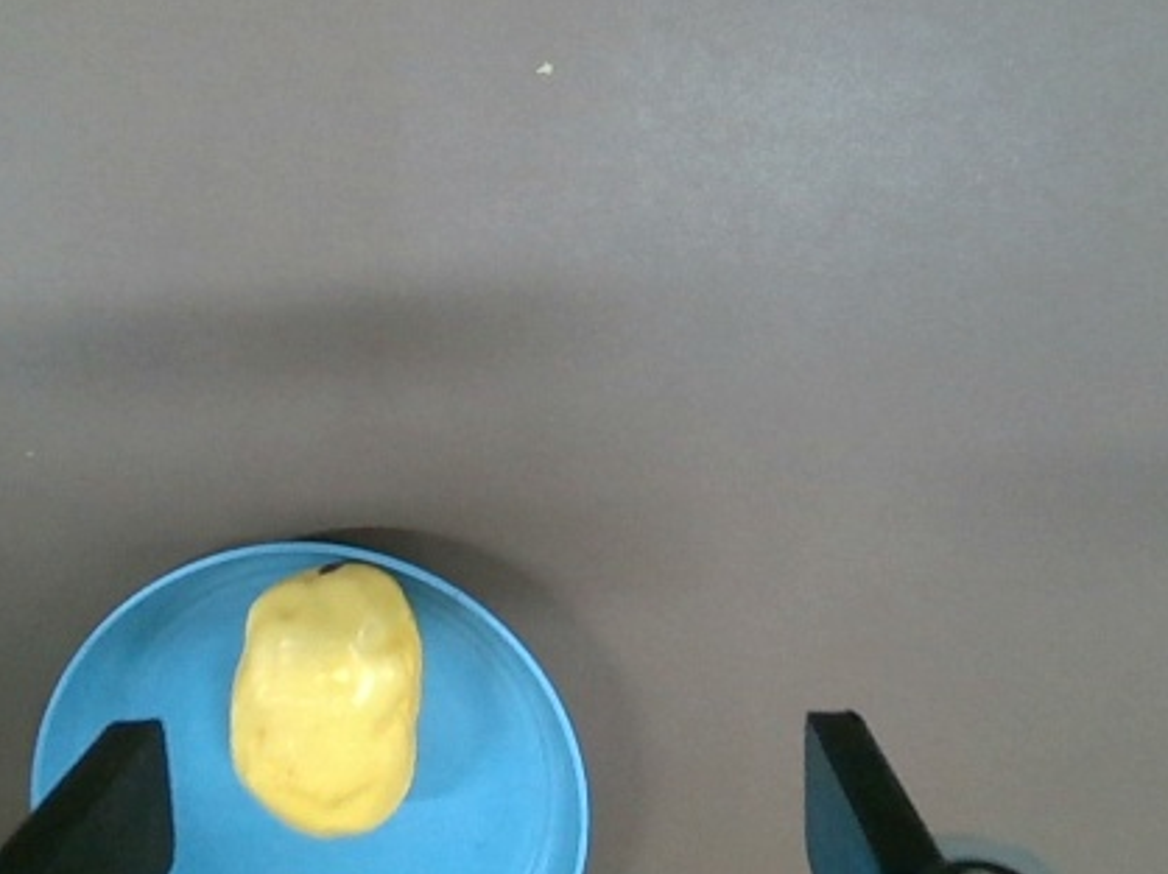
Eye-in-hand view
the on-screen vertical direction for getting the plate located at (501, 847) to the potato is up
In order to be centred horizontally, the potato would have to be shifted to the right.
